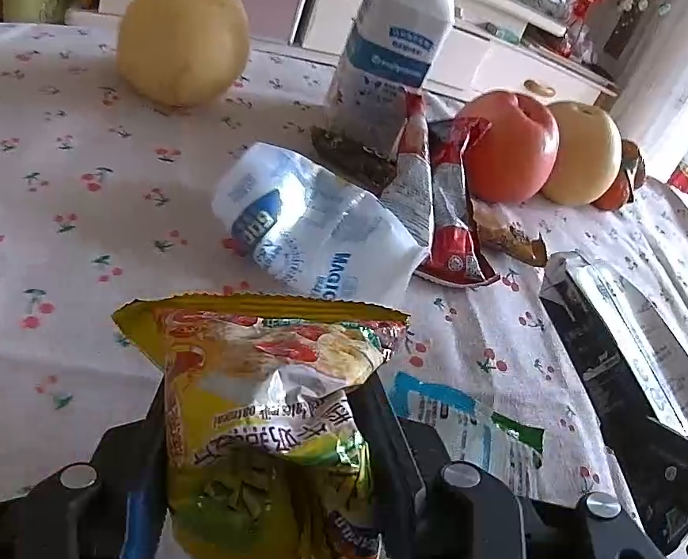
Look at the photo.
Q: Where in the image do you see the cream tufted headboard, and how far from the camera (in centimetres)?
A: The camera can't see the cream tufted headboard from here.
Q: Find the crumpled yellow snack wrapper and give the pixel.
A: (271, 426)
